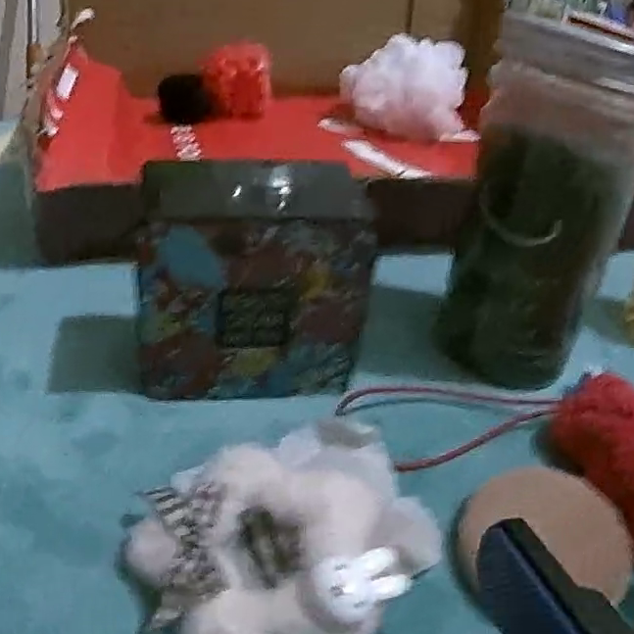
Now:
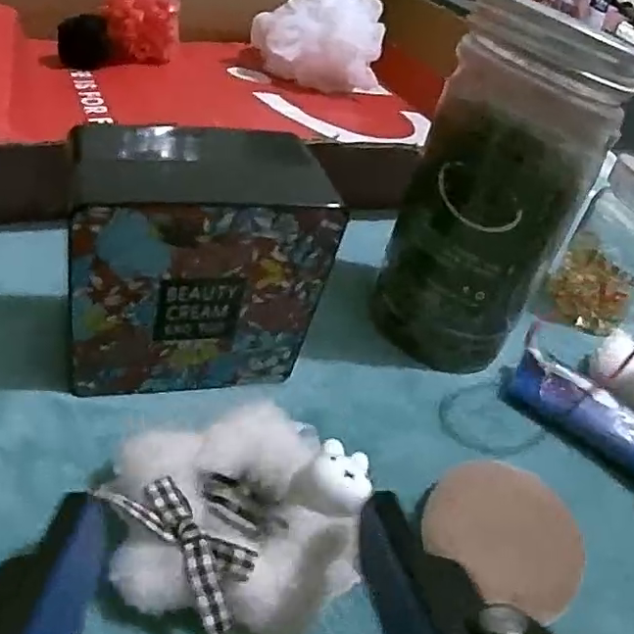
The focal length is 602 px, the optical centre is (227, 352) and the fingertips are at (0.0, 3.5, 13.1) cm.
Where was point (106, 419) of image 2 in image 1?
[175, 419]
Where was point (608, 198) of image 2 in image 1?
out of view
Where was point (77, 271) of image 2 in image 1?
[144, 281]
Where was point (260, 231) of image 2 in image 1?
[301, 244]
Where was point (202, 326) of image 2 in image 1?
[259, 335]
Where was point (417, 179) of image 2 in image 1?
[470, 205]
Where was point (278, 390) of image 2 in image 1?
[338, 401]
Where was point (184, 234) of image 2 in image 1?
[233, 246]
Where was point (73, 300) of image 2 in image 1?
[142, 307]
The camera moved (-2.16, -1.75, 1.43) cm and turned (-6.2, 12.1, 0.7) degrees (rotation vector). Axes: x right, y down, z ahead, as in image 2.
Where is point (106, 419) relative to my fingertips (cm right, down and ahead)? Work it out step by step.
In image 1: (175, 419)
Lens distortion: small
With the camera's turn undone = (175, 419) rotated by (6.2, -12.1, -0.7) degrees = (44, 356)
Shift in y = 356 − 419 = -63 px
Pixels from centre = 356 − 352 = 4 px
Depth = (focal length × move down − pixels from centre × move ahead) / shift = (602 × (-1.75) − 4 × 1.43) / (-63) = (-1053.5 − 5.72) / (-63) = -1059.22 / (-63) = 16.8 cm
Right of the camera = (x − centre x) × depth / focal length = (106 − 227) × 16.8 / 602 = -3.4 cm
Down from the camera = (y − centre y) × depth / focal length = (419 − 352) × 16.8 / 602 = 1.9 cm
Offset = (right, down, depth) − fingertips = (-3.4, 1.9, 16.8) − (0.0, 3.5, 13.1) = (-3.4, -1.6, 3.7) cm
Would the fingertips close on that exact spot? no
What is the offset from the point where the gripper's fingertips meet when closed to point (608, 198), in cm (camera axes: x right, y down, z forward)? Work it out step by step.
In image 1: out of view, so can't triangulate
Estimated depth ≈ 22.1 cm
Right of the camera ≈ 16.8 cm
Down from the camera ≈ -6.8 cm
Offset = (right, down, depth) − fingertips = (16.8, -6.8, 22.1) − (0.0, 3.5, 13.1) = (16.8, -10.3, 9.0) cm
Would the fingertips close on that exact spot? no
